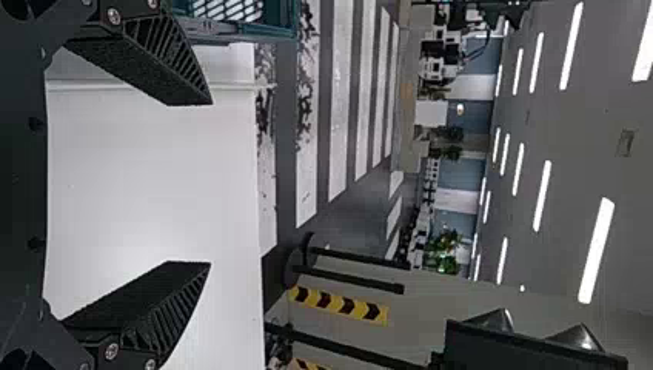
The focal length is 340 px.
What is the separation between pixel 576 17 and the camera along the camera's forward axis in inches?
194.53

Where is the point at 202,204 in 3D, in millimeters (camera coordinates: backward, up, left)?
(-502, -31, 187)

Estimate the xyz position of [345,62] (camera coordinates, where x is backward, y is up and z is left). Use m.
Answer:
(-3.353, 1.218, -0.191)

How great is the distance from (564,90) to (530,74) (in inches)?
109.80

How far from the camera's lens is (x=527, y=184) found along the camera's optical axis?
267.10 inches

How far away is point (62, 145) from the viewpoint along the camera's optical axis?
312 millimetres

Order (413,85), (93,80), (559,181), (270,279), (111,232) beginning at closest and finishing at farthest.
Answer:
(93,80), (111,232), (270,279), (559,181), (413,85)

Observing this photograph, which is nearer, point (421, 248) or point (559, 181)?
point (559, 181)

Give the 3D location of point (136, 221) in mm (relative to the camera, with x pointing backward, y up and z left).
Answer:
(-397, -45, 228)

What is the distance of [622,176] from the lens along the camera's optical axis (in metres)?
3.187

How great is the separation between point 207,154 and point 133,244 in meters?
0.164

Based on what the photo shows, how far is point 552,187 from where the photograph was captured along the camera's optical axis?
17.270 feet

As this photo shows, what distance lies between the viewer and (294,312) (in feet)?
8.835

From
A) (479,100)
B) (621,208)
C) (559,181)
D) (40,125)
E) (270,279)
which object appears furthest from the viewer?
(479,100)

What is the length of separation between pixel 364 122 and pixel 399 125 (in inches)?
105.69

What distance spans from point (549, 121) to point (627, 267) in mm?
3645

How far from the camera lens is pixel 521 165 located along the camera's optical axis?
24.874 ft

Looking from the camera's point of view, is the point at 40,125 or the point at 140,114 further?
the point at 140,114

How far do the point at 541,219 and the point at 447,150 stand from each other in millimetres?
8335

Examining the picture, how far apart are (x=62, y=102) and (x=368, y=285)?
2307 millimetres

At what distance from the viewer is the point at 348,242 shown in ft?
13.948

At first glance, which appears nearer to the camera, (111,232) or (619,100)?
(111,232)

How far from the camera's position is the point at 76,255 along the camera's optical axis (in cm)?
33.6
